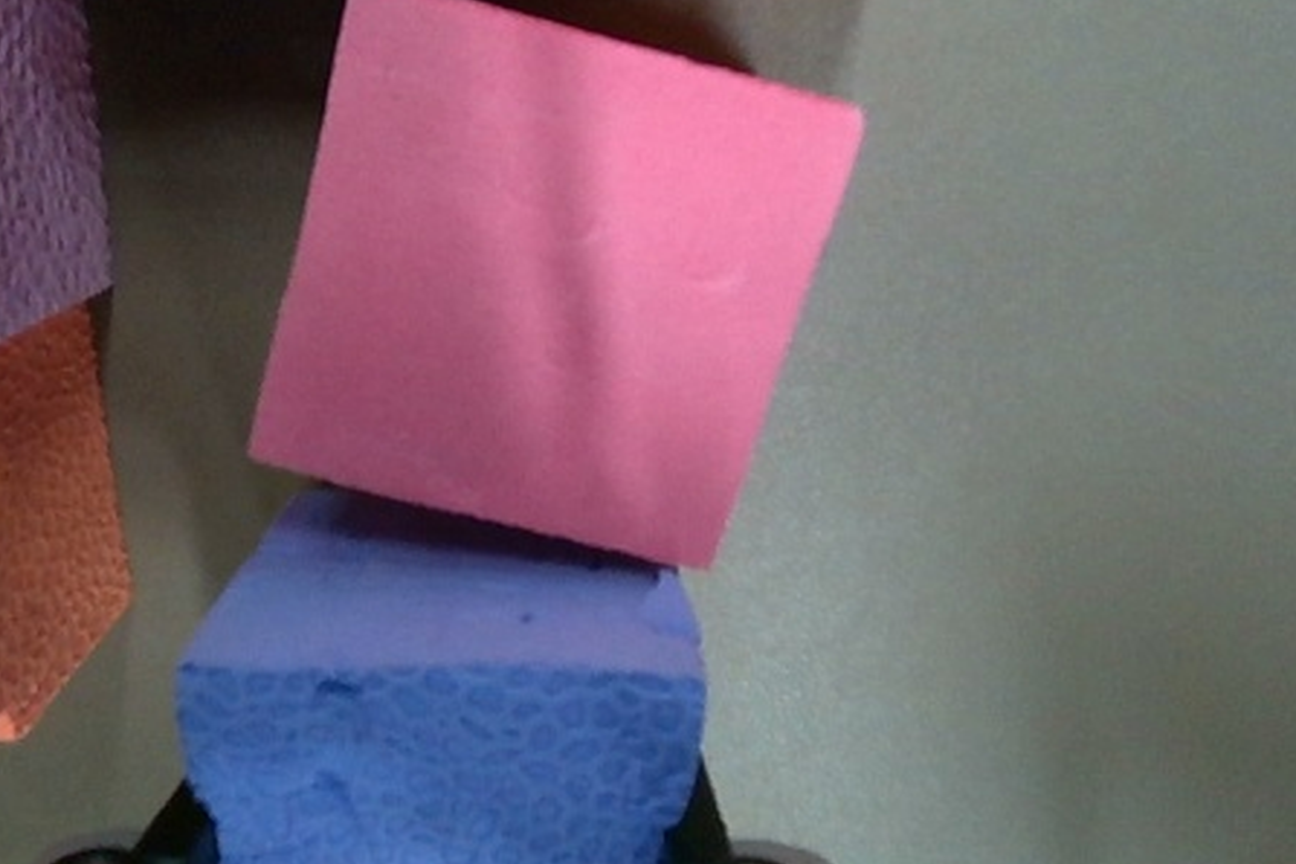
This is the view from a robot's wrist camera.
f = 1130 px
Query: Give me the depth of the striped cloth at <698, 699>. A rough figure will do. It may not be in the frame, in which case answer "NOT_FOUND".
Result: NOT_FOUND
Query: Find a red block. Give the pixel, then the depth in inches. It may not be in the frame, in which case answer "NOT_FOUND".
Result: <561, 308>, 5 inches
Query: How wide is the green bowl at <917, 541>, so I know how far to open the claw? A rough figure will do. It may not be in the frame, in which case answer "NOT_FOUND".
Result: NOT_FOUND
